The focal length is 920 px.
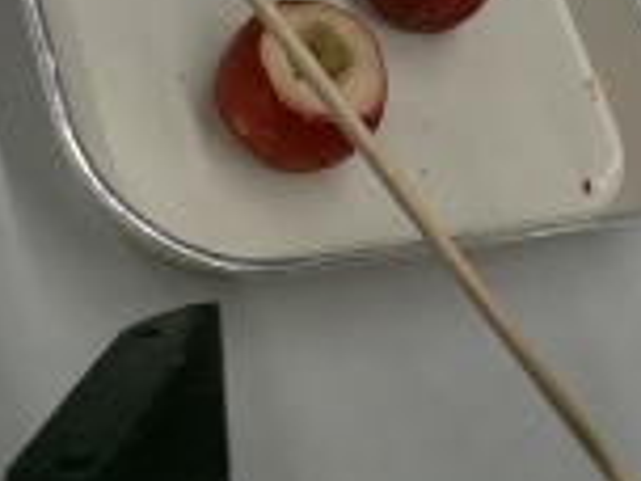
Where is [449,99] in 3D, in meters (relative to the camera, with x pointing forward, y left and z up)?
(0.206, -0.029, 0.031)

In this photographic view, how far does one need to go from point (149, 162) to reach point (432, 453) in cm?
7.5

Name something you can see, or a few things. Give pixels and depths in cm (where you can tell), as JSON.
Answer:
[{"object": "skewer", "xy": [440, 242]}, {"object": "white tray", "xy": [145, 31], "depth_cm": 17.8}]

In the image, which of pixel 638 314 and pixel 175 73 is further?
pixel 638 314

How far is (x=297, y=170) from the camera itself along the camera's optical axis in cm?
17.5

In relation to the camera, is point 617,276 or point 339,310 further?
point 617,276

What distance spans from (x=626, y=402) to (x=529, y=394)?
2.7 cm

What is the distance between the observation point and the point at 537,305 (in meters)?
0.198

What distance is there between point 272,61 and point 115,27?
33mm

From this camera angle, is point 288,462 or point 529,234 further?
point 529,234

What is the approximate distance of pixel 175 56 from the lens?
0.178 metres

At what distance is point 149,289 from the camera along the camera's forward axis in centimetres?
16.0

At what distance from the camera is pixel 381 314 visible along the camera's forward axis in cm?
17.9

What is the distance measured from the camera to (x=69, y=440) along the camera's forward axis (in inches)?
2.76

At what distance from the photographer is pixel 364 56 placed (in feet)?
0.562

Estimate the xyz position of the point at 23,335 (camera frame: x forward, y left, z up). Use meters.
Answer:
(0.147, 0.046, -0.015)

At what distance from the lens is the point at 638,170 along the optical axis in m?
0.220

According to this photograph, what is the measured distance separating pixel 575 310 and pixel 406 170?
51mm
